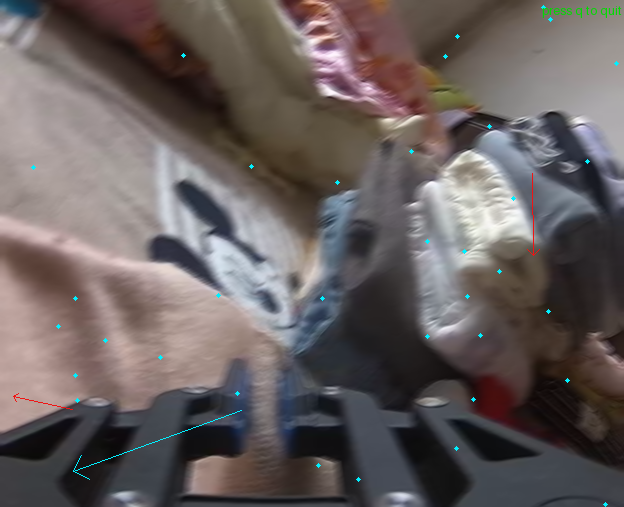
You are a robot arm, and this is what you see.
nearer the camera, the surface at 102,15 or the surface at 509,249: the surface at 509,249
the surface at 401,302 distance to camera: 0.362m
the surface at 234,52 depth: 0.510m
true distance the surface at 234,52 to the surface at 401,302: 0.360m
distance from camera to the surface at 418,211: 0.432m
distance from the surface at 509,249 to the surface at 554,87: 1.345m
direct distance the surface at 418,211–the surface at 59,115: 0.331m
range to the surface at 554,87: 1.342m
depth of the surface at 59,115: 0.303m
